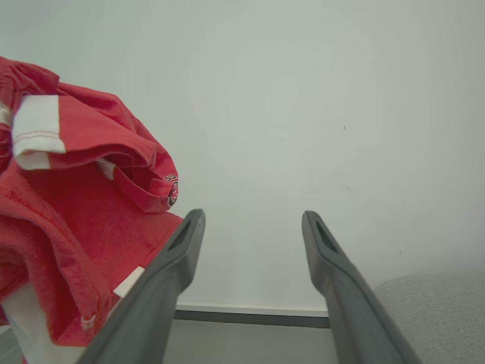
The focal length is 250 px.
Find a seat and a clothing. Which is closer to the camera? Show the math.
Seat: pixel (479, 313), depth ≈ 32.0 cm
Clothing: pixel (50, 201), depth ≈ 15.1 cm
Compare the depths: 15.1 < 32.0
Answer: clothing
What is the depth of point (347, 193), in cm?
65.7
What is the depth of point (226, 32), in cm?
59.1
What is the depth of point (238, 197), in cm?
70.9
